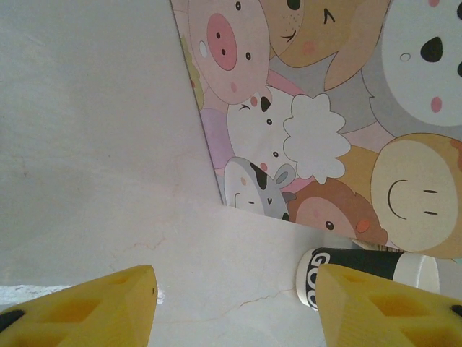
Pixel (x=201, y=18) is 21 millimetres above the floor.
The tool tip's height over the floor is 93 millimetres.
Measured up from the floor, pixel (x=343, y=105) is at 99 millimetres.
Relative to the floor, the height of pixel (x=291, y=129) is 70 millimetres.
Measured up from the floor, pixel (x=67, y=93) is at 0 millimetres.
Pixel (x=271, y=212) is 45 millimetres above the floor.
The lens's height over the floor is 156 millimetres.
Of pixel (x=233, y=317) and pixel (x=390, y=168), pixel (x=390, y=168) is higher.
